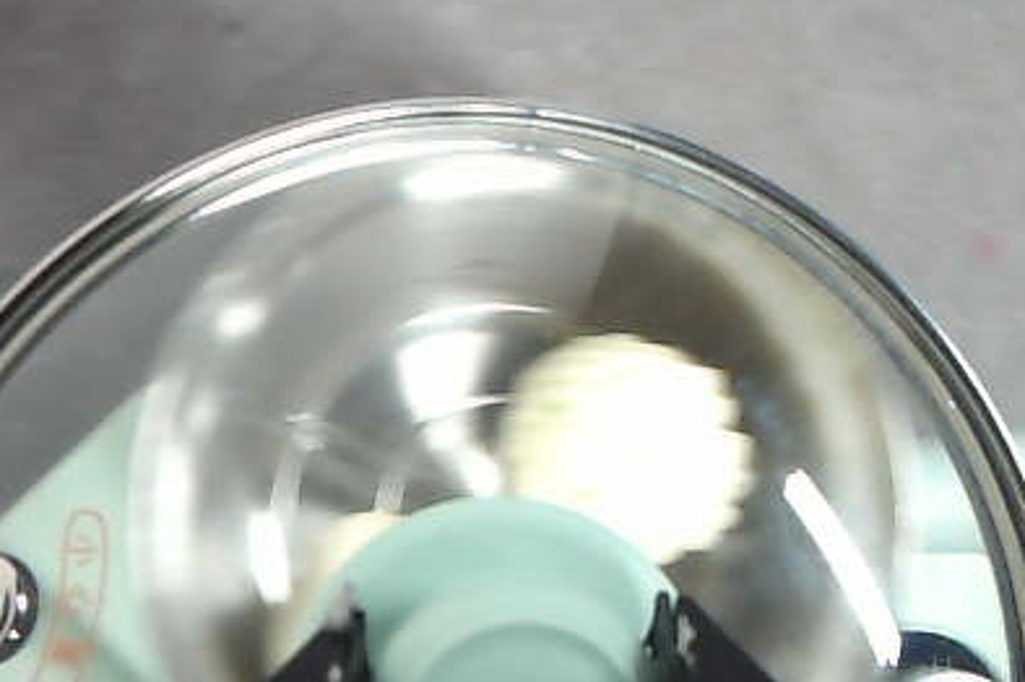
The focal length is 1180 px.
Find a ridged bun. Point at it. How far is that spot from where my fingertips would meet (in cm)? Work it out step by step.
Where the fingertips would meet: at (523, 644), depth ≈ 12.3 cm
Ridged bun: at (630, 430), depth ≈ 18.4 cm
Forward = object depth - fingertip depth = 18.4 - 12.3 = 6.1 cm
Right of the fingertips ≈ 1.7 cm
Down from the fingertips ≈ -1.9 cm
Distance = sqrt(forward^2 + right^2 + down^2) = sqrt(6.1^2 + 1.7^2 + (-1.9)^2) = 6.6 cm
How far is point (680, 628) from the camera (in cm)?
11.2
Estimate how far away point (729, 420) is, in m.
0.181
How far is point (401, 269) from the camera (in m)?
0.175
